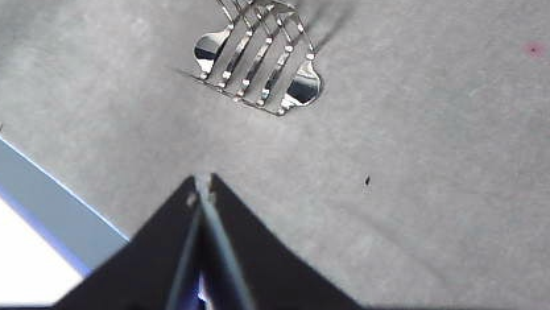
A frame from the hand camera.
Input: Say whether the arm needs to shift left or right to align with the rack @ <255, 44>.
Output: right
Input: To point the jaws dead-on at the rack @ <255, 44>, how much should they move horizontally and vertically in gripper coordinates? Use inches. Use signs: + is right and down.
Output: [1.6, 2.9]
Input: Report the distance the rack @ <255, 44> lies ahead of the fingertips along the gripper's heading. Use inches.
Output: 13.5
